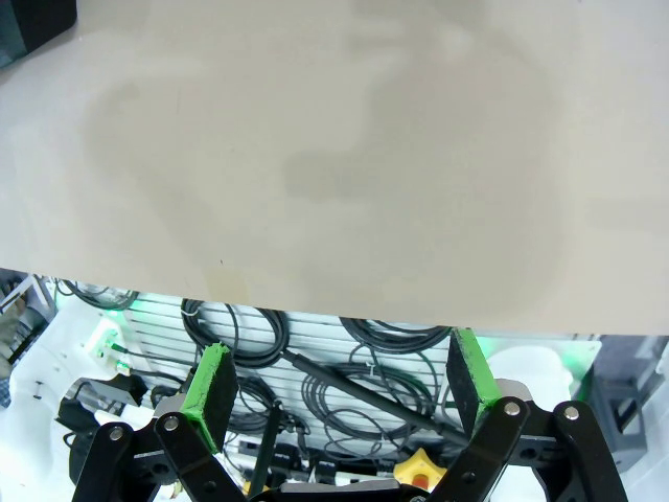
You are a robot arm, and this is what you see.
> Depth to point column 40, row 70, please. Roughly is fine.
That's 25 cm.
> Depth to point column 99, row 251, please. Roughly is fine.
That's 37 cm.
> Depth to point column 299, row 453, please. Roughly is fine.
That's 75 cm.
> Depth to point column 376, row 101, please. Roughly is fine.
That's 23 cm.
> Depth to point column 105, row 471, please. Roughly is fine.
That's 7 cm.
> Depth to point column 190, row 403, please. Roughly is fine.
That's 10 cm.
